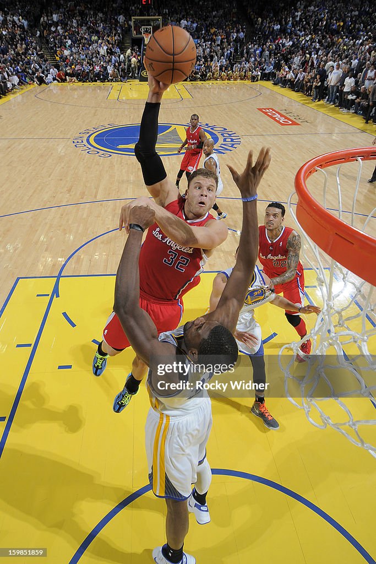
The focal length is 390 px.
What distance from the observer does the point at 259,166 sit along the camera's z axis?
1880 millimetres

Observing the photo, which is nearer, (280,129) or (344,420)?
(344,420)

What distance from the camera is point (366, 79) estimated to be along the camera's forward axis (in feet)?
43.1

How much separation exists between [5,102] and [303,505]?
59.9 ft

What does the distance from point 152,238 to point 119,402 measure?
1.45 meters

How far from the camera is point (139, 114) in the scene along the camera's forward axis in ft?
45.3

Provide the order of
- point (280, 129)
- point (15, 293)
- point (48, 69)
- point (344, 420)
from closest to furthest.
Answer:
point (344, 420) → point (15, 293) → point (280, 129) → point (48, 69)

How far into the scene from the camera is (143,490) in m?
2.88

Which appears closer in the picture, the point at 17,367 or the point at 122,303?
the point at 122,303

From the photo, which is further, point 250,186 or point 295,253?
point 295,253

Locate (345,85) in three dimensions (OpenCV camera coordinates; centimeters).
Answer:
(586, -729, 1434)

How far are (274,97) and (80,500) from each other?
1840 cm

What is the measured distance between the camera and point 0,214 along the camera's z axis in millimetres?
6891

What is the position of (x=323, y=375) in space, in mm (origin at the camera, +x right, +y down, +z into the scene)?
(1335, 921, 3799)

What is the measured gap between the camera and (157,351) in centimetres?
179

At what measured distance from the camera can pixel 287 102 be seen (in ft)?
54.0

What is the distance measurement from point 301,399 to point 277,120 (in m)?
12.1

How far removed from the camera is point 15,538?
260 cm

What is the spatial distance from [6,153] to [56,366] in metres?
8.14

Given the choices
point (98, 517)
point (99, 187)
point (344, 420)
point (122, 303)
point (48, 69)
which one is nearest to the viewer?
point (122, 303)

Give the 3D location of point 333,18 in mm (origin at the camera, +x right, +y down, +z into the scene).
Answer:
(8434, -15230, 22375)

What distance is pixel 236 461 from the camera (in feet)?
10.1

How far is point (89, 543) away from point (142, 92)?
18.6m
